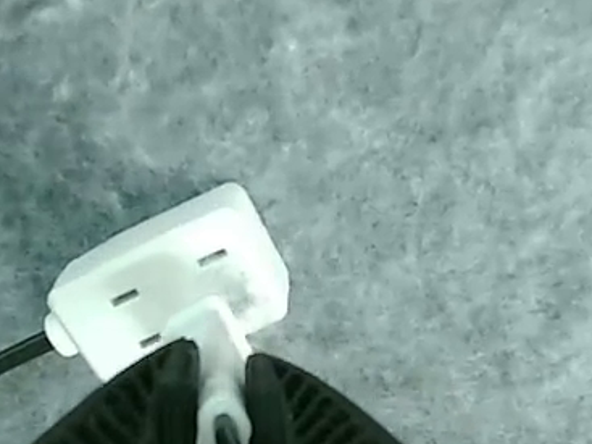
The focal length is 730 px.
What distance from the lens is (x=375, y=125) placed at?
160 mm

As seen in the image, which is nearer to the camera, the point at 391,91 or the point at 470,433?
the point at 391,91

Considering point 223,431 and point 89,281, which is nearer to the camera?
point 223,431

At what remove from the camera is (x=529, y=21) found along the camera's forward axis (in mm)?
151

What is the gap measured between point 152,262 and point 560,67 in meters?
0.095

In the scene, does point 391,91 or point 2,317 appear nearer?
point 391,91

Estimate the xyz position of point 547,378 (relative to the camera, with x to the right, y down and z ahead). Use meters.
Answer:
(0.062, 0.039, 0.182)

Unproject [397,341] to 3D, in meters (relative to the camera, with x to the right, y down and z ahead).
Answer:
(0.025, 0.029, 0.179)

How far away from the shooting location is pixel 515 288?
0.173 meters

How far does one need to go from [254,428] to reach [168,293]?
0.156 ft

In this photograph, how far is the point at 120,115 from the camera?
16.0cm

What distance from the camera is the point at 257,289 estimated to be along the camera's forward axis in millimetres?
154

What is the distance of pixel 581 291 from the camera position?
0.568ft

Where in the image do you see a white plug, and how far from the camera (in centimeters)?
(213,330), 15.0 centimeters

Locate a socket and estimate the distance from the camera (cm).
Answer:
[154,272], 15.3 cm

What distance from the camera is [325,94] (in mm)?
158

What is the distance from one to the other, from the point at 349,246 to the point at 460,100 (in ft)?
0.135

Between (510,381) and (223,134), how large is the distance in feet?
0.308

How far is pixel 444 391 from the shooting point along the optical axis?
184 millimetres
